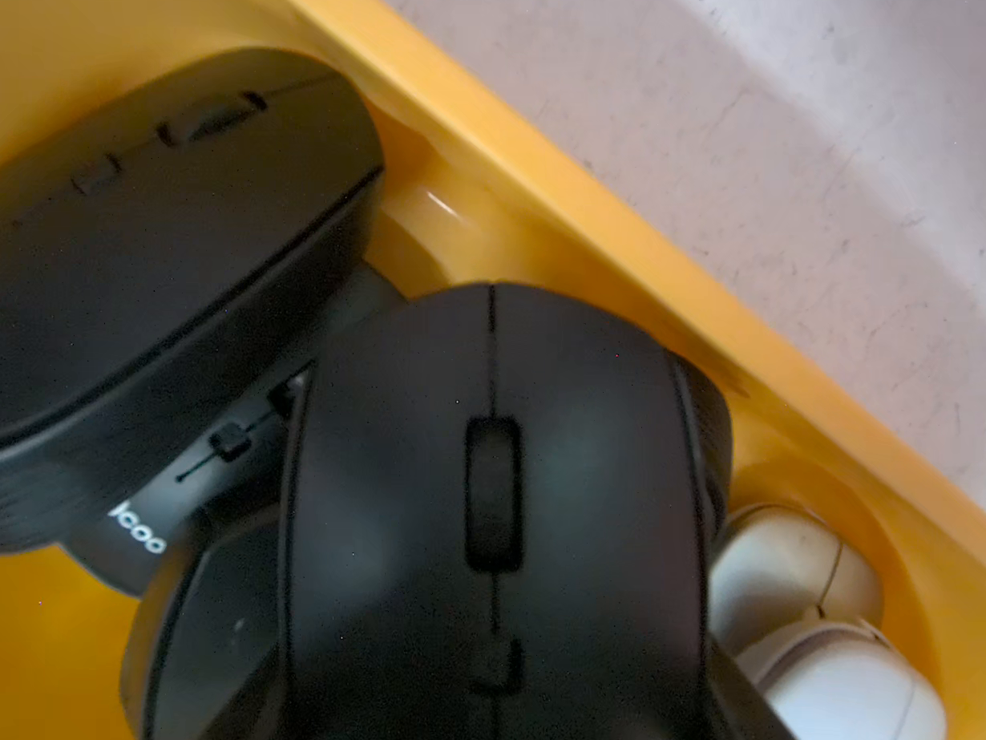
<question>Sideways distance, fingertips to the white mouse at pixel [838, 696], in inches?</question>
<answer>right: 3 inches</answer>
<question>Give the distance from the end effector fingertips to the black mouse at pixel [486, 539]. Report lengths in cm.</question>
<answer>3 centimetres</answer>
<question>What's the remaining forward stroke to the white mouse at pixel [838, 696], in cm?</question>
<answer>1 centimetre</answer>
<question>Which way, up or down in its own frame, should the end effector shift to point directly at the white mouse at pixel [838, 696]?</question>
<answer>down</answer>
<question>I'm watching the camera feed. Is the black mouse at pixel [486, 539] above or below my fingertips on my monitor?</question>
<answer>above</answer>
